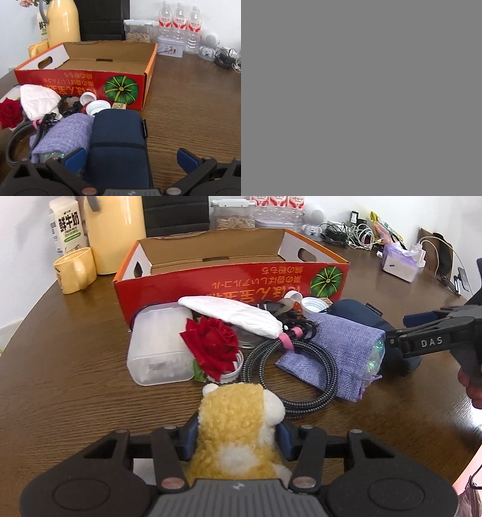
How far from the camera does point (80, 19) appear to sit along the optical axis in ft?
1.887

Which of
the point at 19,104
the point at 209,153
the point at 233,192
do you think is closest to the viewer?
the point at 233,192

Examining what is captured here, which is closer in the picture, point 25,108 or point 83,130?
point 83,130

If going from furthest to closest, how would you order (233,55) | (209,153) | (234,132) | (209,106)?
(233,55), (209,106), (234,132), (209,153)

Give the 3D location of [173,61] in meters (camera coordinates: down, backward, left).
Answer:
(-0.133, -0.470, -0.184)

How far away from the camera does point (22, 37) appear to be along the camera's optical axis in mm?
853

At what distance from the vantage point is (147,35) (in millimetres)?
505

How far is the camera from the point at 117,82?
22.8 cm

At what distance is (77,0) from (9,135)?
1.991 feet

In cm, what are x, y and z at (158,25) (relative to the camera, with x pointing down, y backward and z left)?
(-30.4, -52.8, -15.0)

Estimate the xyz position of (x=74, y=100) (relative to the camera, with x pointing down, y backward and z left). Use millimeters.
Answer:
(3, -240, 80)

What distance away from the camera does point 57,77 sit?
0.257 metres

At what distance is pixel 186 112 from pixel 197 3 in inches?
21.23

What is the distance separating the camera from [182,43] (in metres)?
0.479

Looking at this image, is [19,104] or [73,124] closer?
[73,124]

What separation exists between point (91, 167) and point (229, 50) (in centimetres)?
61.5

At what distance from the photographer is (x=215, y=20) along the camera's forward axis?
1.529 ft

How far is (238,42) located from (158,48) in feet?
1.353

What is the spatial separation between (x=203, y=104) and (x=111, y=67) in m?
0.274

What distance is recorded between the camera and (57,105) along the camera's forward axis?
241 millimetres

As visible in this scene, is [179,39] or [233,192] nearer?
[233,192]

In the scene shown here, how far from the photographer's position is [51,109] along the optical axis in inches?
8.98

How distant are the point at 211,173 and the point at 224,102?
0.925 ft
